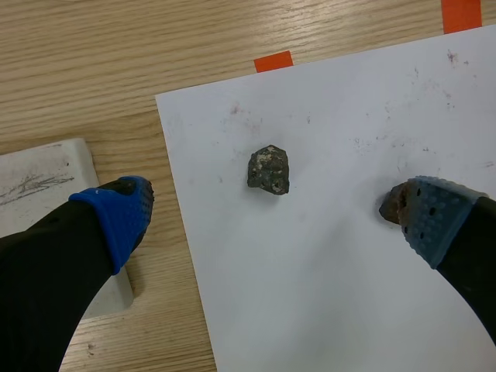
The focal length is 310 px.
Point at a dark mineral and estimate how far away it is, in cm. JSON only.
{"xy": [267, 166], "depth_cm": 16.0}
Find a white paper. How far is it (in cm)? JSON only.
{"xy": [312, 287], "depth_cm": 18.2}
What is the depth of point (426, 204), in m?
0.094
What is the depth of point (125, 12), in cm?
16.2
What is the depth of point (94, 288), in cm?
8.3
